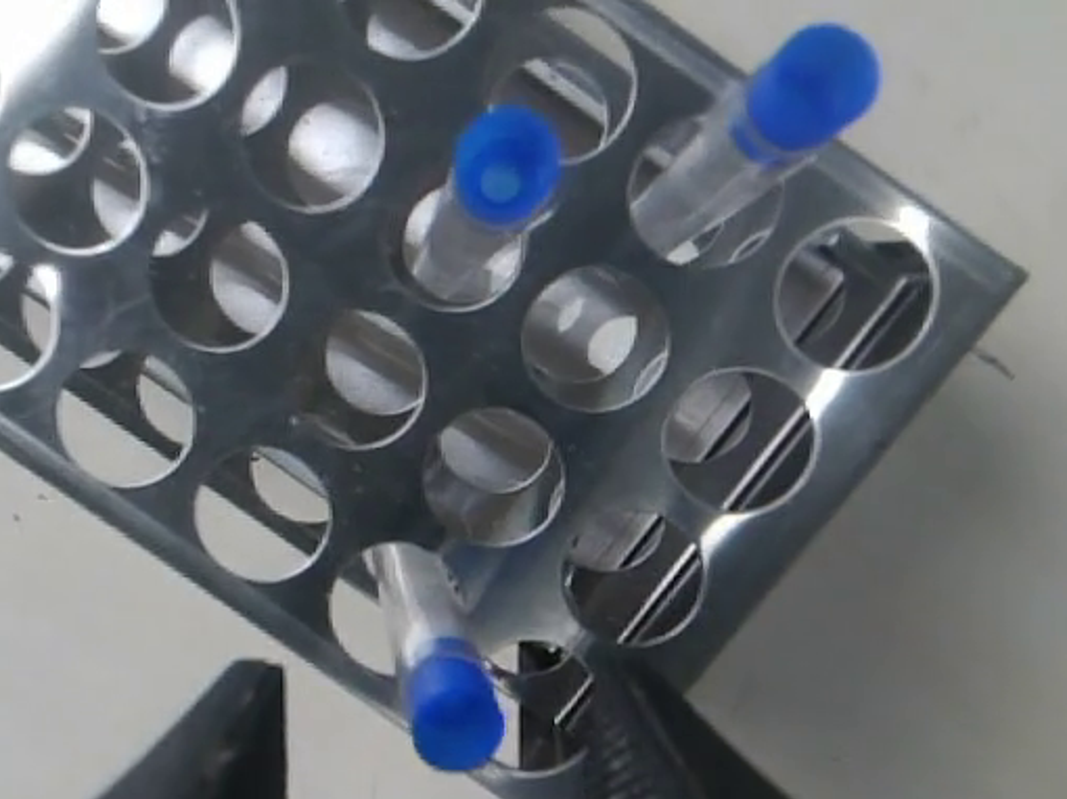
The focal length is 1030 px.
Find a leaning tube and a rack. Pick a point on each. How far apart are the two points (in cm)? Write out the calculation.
Leaning tube: pixel (432, 630), depth ≈ 13.7 cm
Rack: pixel (32, 400), depth ≈ 16.0 cm
Difference in the image plane ≈ 7.0 cm
Depth difference = 16.0 − 13.7 = 2.3 cm
Straight-line distance = √(difference in the image plane² + depth difference²) = √(7.0² + 2.3²) = 7.4 cm
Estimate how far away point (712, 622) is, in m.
0.155
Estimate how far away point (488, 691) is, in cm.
12.5
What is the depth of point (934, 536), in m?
0.236
